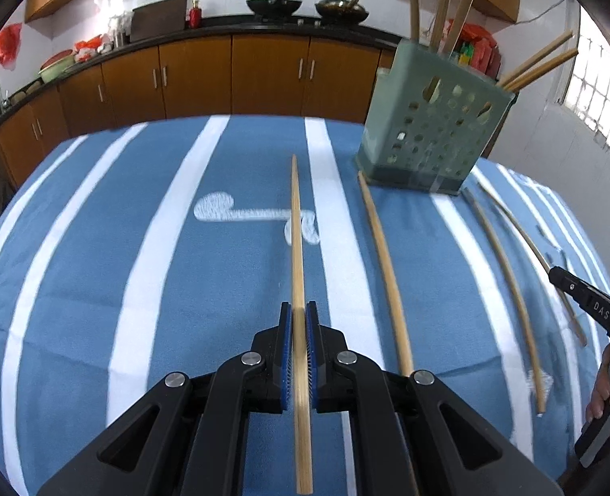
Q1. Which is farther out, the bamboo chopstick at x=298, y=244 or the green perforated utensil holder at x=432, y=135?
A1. The green perforated utensil holder

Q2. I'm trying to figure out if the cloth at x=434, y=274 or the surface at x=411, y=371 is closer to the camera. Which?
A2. The surface at x=411, y=371

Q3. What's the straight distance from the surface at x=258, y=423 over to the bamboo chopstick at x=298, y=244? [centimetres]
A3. 10.6 cm

